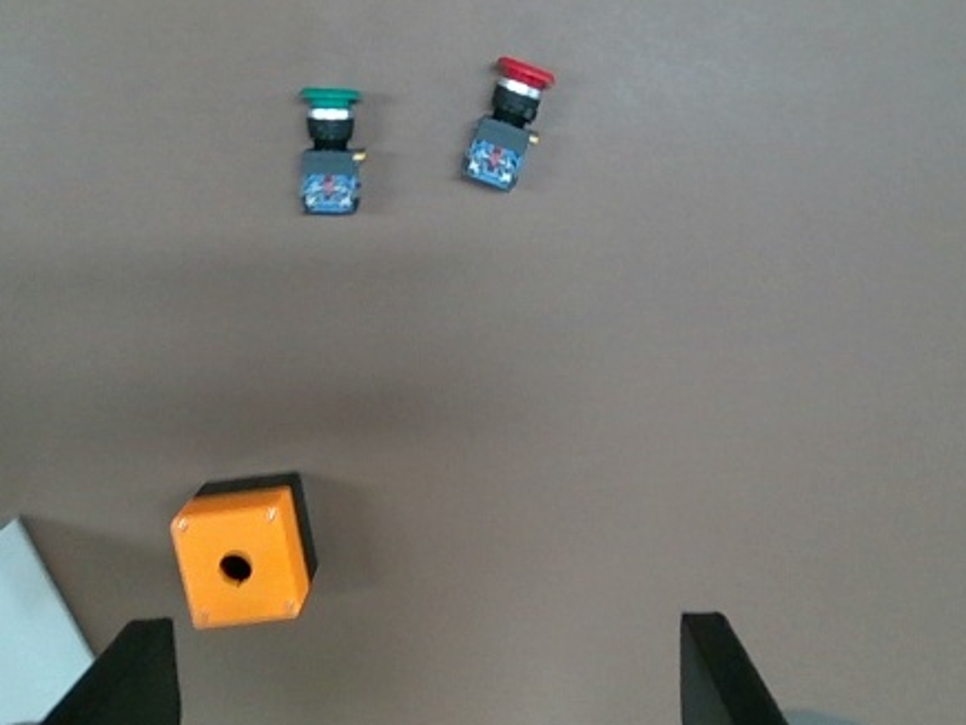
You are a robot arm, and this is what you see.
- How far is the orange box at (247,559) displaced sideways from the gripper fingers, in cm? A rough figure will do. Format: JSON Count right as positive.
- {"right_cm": -15}
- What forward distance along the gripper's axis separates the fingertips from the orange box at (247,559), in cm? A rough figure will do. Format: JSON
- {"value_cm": 39}
